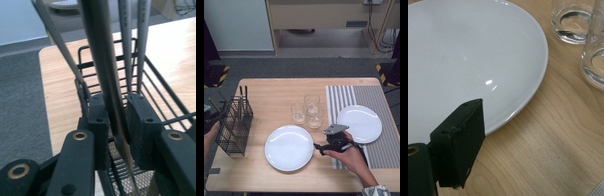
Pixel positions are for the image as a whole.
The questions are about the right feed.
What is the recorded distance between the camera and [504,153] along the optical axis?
0.145m

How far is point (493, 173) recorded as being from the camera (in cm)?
13.8

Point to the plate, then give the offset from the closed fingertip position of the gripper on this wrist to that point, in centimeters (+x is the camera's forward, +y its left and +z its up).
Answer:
(439,61), offset (9.0, 9.5, 4.7)

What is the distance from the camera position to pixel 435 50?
0.210 m

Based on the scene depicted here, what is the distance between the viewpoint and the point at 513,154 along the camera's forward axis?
14.4 cm

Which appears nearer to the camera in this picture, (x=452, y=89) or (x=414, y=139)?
(x=414, y=139)

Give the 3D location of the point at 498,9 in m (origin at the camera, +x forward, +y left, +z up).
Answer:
(0.221, 0.009, 0.109)

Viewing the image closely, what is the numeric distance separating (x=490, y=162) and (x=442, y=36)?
159 mm

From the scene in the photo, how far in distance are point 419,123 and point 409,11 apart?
0.491 feet

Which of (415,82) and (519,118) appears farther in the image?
(415,82)

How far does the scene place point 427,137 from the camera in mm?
146

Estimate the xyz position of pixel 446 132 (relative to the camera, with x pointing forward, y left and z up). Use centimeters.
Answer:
(6.9, 2.2, -1.3)

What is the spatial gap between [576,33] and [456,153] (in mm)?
187

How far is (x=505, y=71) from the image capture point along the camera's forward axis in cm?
18.1

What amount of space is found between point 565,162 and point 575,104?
0.055 meters

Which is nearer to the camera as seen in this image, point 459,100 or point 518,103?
point 518,103

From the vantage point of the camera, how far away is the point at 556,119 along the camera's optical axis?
6.08 inches

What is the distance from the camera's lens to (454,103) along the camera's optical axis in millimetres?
169
